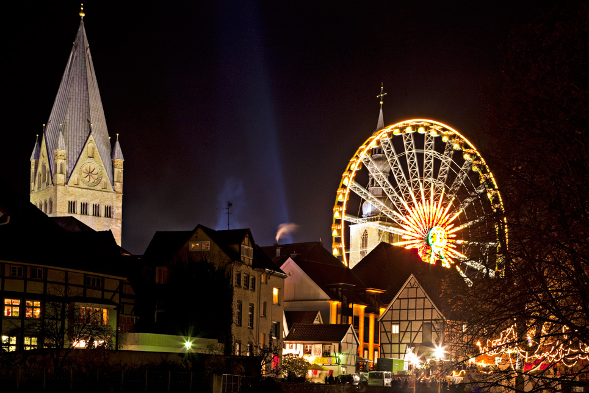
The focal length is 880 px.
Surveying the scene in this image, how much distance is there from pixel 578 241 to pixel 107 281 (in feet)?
100.0

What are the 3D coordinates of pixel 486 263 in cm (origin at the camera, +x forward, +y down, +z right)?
(2068, 156, 447)

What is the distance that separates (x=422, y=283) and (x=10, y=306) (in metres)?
36.7

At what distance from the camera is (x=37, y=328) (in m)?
37.0

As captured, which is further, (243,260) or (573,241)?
(243,260)

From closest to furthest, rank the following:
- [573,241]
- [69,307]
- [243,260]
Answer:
[573,241], [69,307], [243,260]

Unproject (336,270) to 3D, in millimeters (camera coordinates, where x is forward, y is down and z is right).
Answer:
(70586, 5915, 3311)

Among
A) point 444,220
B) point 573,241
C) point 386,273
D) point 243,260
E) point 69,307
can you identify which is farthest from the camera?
point 386,273

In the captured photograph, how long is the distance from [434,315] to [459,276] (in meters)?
38.7

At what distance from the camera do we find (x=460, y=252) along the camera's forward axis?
86.0 feet

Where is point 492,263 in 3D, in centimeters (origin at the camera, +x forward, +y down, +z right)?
(2124, 162, 474)

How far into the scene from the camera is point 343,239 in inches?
2774

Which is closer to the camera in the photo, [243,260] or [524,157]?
[524,157]

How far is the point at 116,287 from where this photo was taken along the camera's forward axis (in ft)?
149

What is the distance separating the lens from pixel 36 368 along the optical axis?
103ft

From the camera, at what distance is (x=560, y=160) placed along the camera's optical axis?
19.3 metres

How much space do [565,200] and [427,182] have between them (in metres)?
47.1

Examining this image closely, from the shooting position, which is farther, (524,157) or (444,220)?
(444,220)

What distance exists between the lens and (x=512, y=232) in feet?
65.7

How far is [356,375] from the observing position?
52908 millimetres

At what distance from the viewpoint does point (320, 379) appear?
51.4m

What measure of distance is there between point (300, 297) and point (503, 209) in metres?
46.5

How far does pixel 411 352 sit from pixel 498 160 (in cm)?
4645
